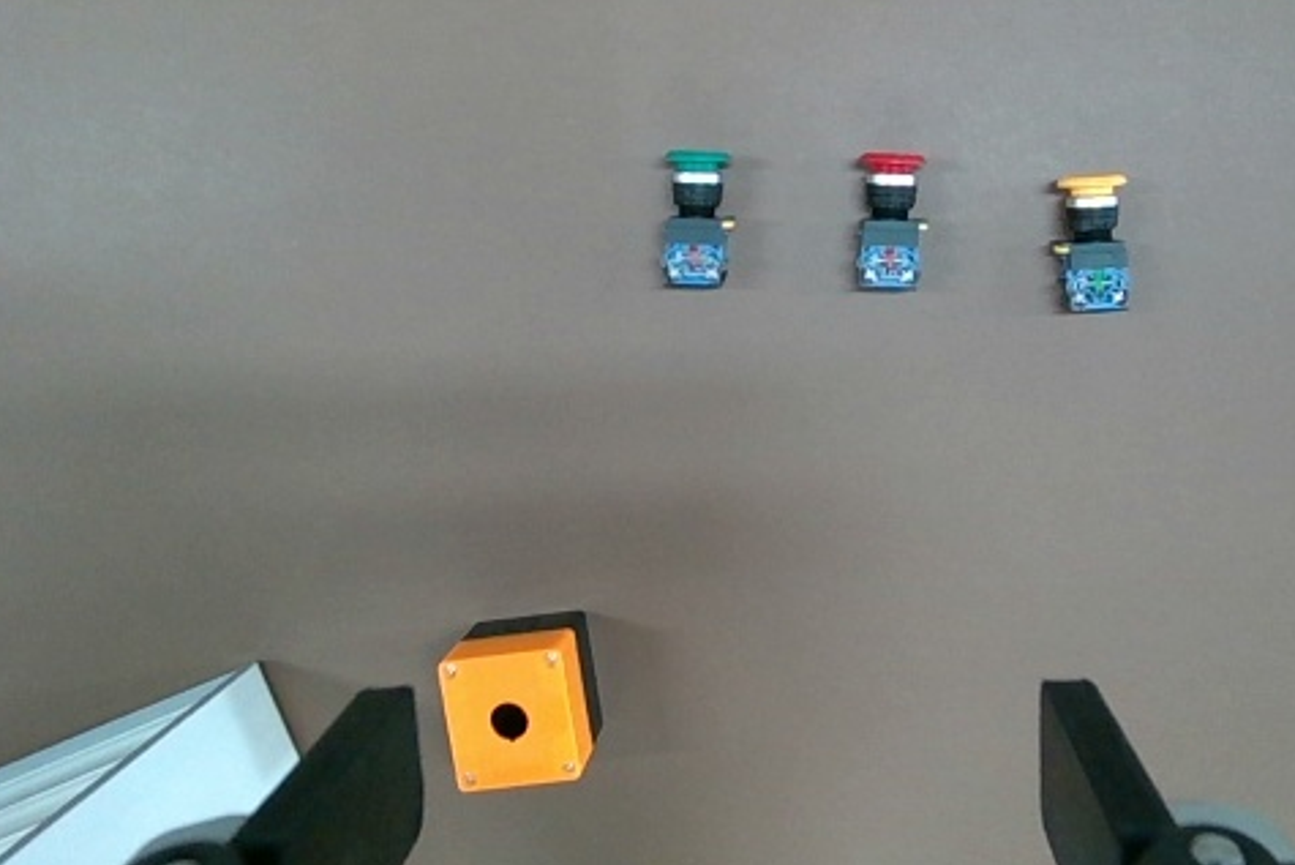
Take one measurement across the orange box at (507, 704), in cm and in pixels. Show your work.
Real size ≈ 8.4 cm
Endpoints: (446, 714), (595, 691)
Apparent size = √((595 - 446)² + (714 - 691)²) = 151 px
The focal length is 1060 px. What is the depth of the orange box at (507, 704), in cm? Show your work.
Depth = focal length · real size / apparent size = 1060 · 8.4 / 151 = 59.0 cm
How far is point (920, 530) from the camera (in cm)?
64.1
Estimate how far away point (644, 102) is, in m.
0.626
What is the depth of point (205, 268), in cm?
64.3
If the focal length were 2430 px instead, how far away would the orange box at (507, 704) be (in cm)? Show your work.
Depth = focal length · real size / apparent size = 2430 · 8.4 / 151 = 135.2 cm
